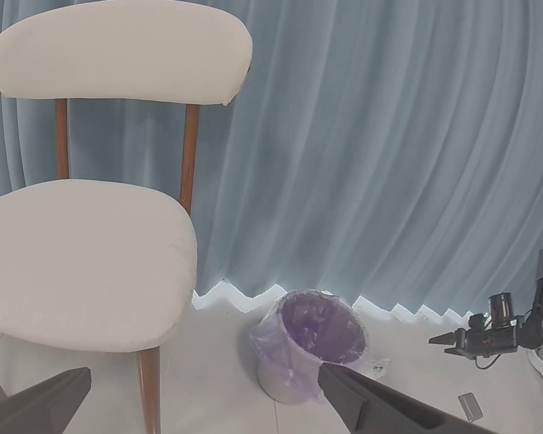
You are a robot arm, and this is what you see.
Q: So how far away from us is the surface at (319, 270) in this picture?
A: The surface at (319, 270) sits about 93 centimetres away.
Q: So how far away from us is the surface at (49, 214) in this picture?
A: The surface at (49, 214) sits about 28 centimetres away.
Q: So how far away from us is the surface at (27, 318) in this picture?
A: The surface at (27, 318) sits about 13 centimetres away.
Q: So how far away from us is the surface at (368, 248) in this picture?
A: The surface at (368, 248) sits about 97 centimetres away.
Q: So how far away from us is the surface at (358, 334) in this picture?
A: The surface at (358, 334) sits about 60 centimetres away.
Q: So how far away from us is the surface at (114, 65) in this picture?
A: The surface at (114, 65) sits about 35 centimetres away.
